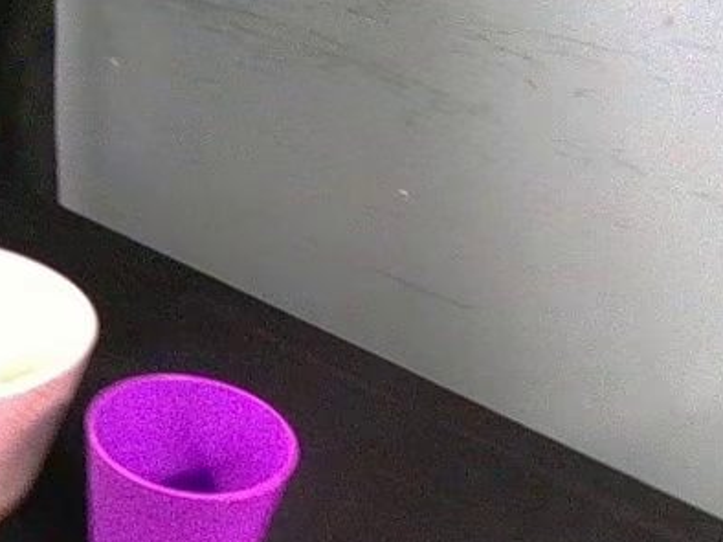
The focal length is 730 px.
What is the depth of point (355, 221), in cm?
79.7
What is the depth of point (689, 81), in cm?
60.3
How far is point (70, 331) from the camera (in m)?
0.30
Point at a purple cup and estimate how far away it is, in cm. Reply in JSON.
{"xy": [191, 458], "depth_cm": 26.1}
